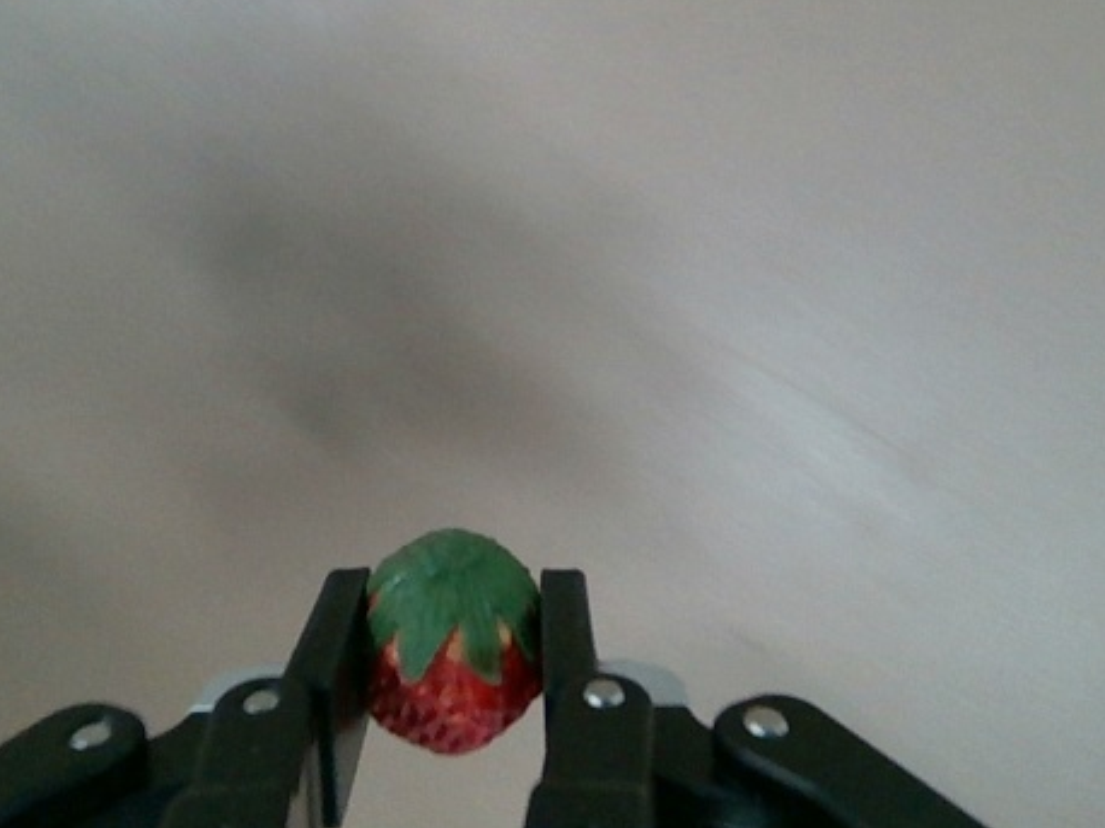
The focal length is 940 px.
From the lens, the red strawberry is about 14cm away.
